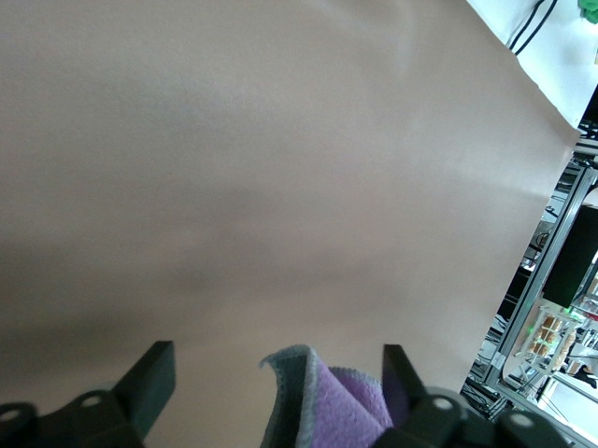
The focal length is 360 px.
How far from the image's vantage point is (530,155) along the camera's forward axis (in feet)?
3.072

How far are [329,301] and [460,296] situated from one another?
0.564 metres

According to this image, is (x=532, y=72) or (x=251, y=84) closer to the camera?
(x=251, y=84)

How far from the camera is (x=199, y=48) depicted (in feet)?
0.988

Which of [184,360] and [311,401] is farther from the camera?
[184,360]

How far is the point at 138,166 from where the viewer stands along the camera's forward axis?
0.304 metres

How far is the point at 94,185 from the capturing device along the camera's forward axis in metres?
0.286

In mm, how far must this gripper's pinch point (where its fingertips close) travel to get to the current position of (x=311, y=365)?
36

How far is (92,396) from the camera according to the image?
0.382 ft

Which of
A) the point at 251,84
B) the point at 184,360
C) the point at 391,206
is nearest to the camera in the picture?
the point at 251,84

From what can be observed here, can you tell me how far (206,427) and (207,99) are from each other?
41.4cm

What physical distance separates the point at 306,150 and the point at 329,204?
9.0 cm

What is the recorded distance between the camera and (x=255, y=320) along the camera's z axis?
1.535 feet

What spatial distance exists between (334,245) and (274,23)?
0.291m

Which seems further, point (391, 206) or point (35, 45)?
point (391, 206)

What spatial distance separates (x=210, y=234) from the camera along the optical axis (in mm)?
376

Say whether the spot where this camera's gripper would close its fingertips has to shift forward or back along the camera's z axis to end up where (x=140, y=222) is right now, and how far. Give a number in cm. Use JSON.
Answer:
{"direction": "forward", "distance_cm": 15.7}

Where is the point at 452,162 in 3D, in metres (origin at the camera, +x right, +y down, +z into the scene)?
(0.278, -0.120, 0.666)

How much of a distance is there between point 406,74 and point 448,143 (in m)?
0.190

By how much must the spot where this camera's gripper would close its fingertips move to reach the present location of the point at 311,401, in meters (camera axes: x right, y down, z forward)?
(0.015, 0.023, 0.011)

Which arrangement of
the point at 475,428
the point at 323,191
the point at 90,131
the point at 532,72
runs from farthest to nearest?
the point at 532,72
the point at 323,191
the point at 90,131
the point at 475,428

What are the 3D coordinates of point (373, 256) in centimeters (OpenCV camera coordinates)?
(11.8, 4.7, 59.9)

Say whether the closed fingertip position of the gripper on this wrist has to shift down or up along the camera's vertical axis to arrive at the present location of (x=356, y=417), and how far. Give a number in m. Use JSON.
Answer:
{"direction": "down", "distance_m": 0.031}

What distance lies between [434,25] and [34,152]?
494 mm

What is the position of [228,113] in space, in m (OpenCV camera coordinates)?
(-0.069, -0.108, 0.340)

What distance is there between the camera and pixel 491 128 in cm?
72.2

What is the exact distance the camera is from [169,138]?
1.023 feet
